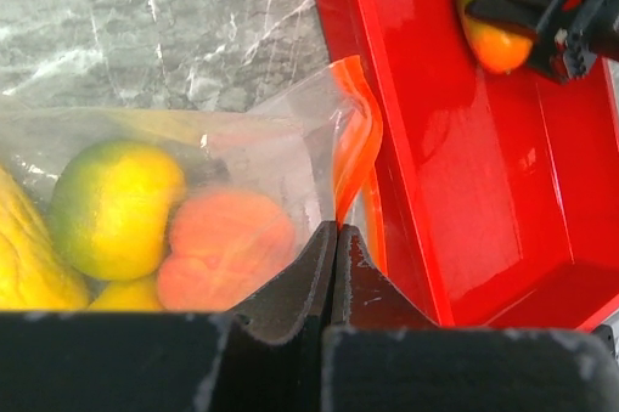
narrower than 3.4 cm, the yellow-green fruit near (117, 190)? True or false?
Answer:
false
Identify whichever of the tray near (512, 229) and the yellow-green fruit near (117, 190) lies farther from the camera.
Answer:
the tray
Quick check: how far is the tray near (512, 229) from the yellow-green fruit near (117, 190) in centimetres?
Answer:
37.7 cm
